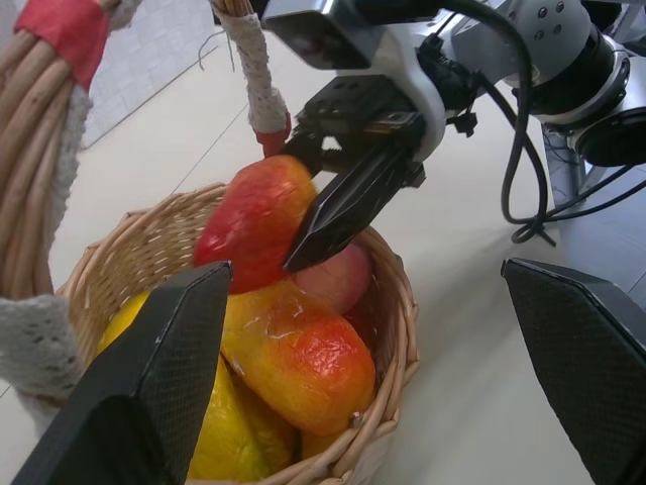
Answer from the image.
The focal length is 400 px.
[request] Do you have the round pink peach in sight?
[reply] yes
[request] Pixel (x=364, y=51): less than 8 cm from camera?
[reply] no
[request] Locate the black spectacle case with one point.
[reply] not in this picture
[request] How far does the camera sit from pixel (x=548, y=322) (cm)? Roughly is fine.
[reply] 8
